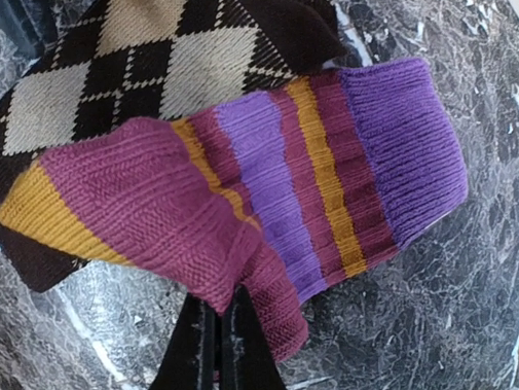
the fabric @ (280, 190) approach depth from the gripper tips - 5.7 centimeters
the fabric @ (280, 190) left/right of gripper - right
